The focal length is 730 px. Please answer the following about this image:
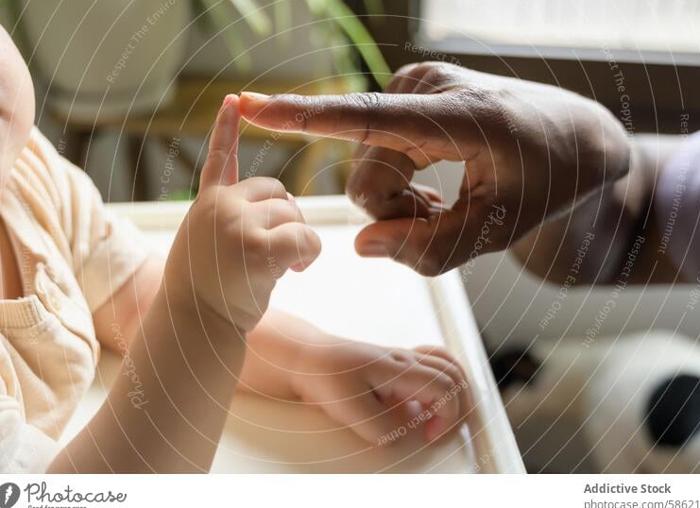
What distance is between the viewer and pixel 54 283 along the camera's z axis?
0.33 metres

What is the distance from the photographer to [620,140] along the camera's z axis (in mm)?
345

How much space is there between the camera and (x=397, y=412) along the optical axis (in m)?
0.34

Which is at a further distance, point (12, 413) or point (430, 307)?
point (430, 307)

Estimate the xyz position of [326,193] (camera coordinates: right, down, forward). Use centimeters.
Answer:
(-1, -3, 35)

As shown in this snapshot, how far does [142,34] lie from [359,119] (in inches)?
4.4

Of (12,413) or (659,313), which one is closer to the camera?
(12,413)

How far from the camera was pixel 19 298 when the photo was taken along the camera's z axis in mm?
313

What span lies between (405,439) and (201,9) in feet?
0.73

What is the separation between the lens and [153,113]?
34 centimetres

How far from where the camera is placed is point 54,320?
318mm

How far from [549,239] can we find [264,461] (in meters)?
0.17

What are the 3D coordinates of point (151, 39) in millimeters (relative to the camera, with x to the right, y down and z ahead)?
(-88, -96, 325)

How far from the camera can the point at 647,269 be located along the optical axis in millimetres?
368

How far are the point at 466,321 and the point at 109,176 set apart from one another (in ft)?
0.63

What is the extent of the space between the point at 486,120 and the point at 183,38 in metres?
0.14

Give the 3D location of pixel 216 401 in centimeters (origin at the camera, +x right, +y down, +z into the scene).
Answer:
(-6, 6, 31)

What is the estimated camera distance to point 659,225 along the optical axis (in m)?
0.37

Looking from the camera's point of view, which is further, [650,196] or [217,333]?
[650,196]

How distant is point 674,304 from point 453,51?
6.7 inches

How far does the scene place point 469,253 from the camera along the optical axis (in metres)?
0.33
